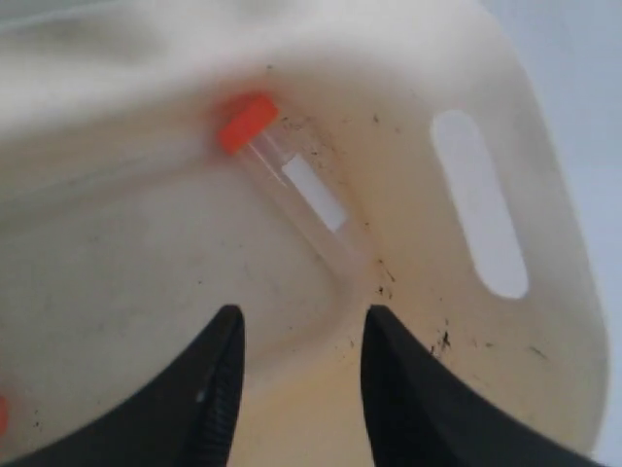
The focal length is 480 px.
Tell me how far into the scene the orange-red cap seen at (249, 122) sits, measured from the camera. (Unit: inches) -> 9.9
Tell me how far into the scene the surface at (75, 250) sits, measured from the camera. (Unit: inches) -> 9.0
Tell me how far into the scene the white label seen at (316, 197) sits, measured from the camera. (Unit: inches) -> 10.7
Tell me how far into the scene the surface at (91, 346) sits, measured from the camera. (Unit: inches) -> 9.0
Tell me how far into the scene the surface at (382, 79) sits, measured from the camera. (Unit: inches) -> 7.7
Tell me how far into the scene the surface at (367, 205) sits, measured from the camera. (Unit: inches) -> 10.3
